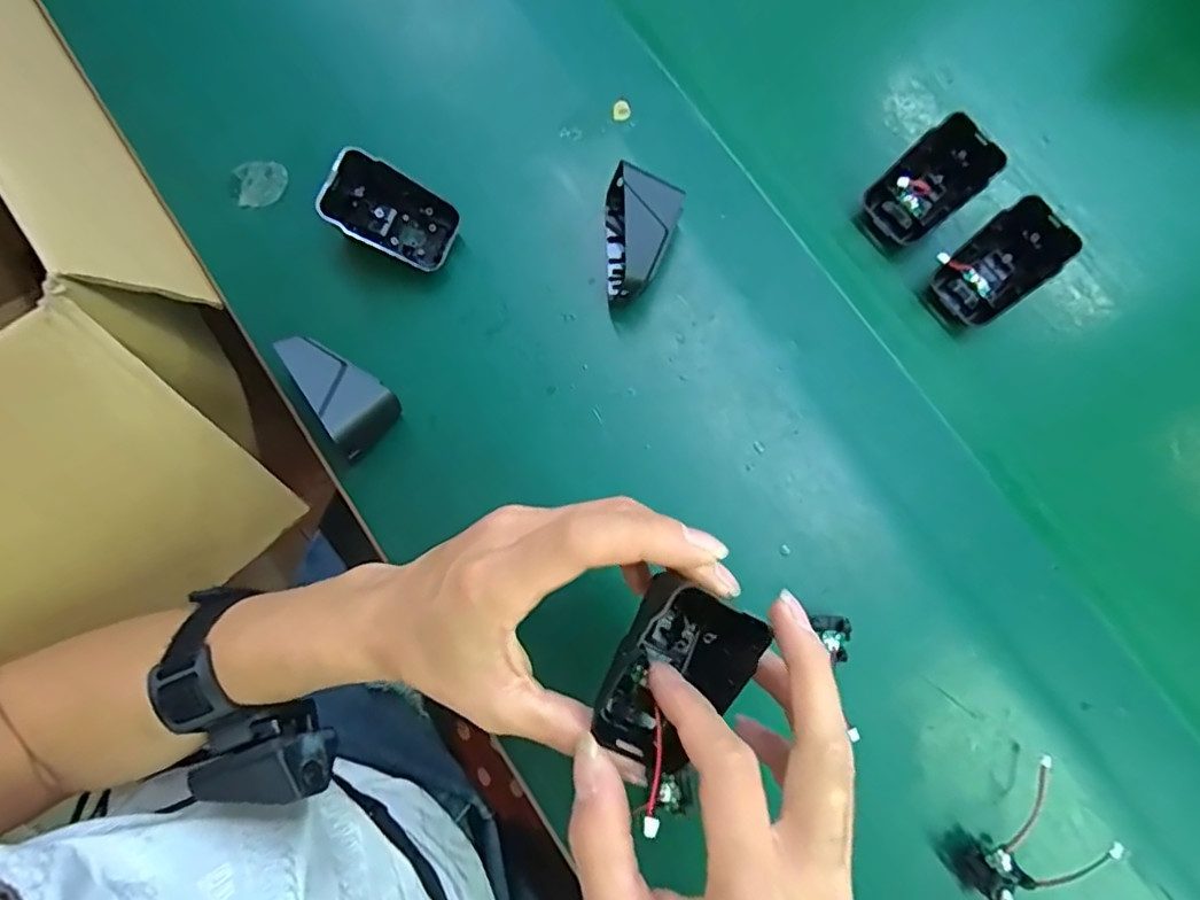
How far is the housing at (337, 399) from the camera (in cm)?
34.2
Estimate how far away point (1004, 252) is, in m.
0.340
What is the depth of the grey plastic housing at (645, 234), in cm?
35.1
